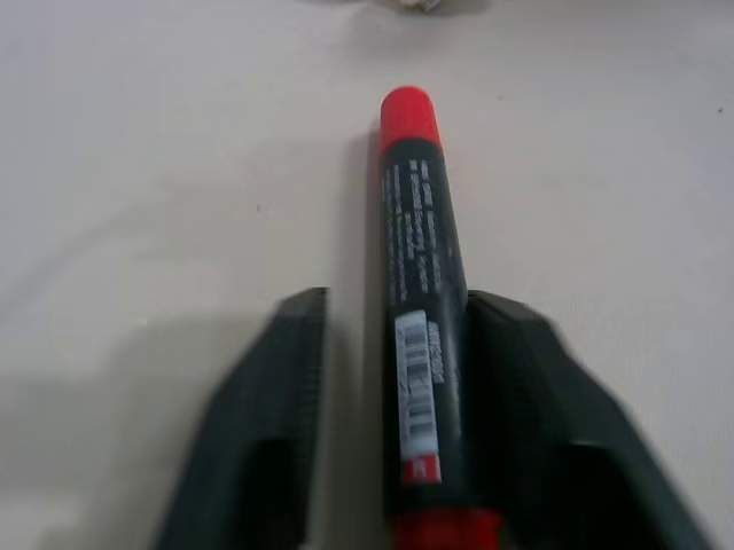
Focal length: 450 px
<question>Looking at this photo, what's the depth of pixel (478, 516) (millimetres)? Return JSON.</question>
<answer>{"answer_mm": 68}</answer>
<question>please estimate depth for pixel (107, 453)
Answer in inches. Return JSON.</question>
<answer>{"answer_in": 3}</answer>
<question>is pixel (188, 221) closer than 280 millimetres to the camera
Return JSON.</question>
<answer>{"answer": true}</answer>
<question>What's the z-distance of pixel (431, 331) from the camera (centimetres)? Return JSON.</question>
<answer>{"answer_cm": 8}</answer>
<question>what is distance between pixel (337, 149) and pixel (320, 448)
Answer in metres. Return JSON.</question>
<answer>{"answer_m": 0.09}</answer>
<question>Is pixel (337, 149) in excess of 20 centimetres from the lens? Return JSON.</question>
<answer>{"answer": false}</answer>
